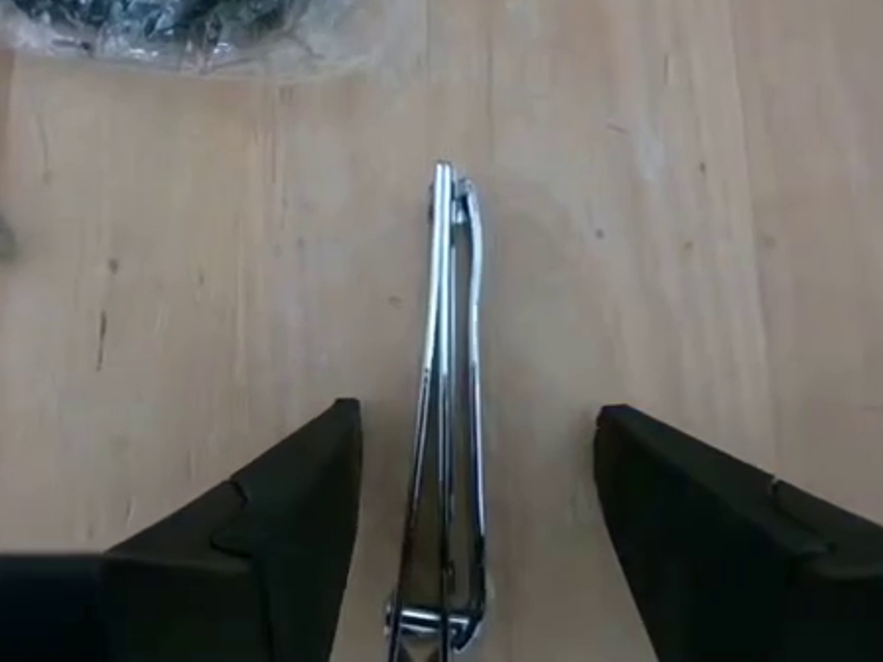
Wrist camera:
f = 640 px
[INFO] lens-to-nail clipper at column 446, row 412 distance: 98 mm
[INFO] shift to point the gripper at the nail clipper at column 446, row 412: 5 mm left, 7 mm up
